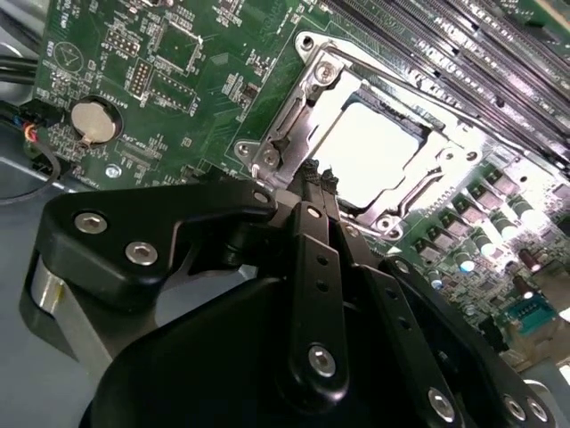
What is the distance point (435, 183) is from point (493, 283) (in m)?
0.089

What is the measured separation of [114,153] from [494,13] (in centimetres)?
17.7

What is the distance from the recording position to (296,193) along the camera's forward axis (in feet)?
0.483

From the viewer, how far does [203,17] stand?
0.461 feet

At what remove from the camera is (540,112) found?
15.3cm

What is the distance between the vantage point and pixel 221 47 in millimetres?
147

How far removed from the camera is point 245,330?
0.071 meters

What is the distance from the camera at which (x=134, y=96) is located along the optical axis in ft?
0.524

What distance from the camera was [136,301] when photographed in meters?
0.070

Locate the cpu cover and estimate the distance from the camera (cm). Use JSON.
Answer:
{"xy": [294, 111], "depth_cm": 15.4}

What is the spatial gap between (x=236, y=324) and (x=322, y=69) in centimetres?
11.2

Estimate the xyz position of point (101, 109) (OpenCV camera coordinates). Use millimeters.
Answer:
(-82, -46, 157)

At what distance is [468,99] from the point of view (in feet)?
0.499

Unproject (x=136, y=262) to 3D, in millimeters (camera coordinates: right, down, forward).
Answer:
(-29, 10, 70)

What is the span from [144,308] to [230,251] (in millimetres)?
38

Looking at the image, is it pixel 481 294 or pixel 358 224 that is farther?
pixel 481 294

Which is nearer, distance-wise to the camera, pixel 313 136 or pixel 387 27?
pixel 387 27

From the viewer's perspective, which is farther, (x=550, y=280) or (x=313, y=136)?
(x=550, y=280)
